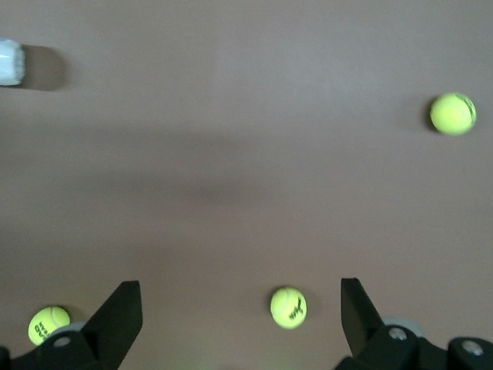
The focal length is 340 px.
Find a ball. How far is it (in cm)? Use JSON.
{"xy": [452, 112], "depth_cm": 55.6}
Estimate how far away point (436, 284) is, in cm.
66.8
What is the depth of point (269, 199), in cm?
63.7
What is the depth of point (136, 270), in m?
0.666
